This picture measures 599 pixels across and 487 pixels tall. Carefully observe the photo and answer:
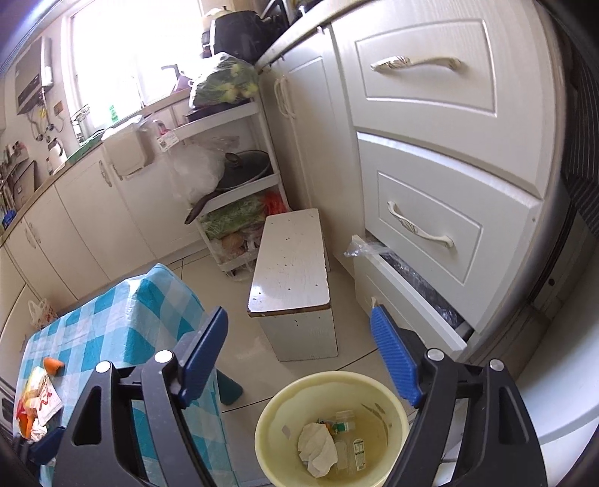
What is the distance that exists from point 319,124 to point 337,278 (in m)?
0.527

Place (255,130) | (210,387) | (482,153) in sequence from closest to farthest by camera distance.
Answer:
(482,153)
(210,387)
(255,130)

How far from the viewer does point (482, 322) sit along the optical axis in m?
0.237

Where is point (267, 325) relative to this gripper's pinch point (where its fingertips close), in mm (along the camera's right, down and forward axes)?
(-74, 135, 381)

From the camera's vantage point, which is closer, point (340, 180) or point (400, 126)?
point (400, 126)

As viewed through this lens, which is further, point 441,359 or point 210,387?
point 210,387

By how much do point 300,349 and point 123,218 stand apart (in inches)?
38.76

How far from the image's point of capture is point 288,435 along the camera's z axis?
330 mm

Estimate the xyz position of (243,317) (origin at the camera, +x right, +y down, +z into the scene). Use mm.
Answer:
(-195, 233, 770)

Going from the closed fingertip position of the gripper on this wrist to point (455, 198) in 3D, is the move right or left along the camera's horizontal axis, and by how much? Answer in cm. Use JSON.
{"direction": "right", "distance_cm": 18.7}

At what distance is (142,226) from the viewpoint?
0.921 meters

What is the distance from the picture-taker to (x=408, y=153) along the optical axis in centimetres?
27.3

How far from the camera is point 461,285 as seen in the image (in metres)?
0.264

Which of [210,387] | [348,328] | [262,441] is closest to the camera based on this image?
[262,441]

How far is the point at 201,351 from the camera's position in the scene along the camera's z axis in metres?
0.077

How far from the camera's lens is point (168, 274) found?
1.296 ft

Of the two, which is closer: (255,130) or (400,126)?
(400,126)

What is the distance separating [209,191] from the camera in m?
0.716

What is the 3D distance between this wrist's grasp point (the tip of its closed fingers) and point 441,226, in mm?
248

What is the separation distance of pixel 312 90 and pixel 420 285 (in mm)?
466

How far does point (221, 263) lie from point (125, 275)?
66.8 cm

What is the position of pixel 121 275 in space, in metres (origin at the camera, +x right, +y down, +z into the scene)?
(-0.993, 0.133, 0.999)

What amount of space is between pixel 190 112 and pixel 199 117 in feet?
0.306

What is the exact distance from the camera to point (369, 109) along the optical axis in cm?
29.7

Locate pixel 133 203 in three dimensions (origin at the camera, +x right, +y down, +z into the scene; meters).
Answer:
(-0.767, -0.221, 0.844)

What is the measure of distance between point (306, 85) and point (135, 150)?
2.221 feet

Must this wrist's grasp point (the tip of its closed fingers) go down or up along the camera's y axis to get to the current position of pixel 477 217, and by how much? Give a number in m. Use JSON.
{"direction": "up", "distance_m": 0.075}
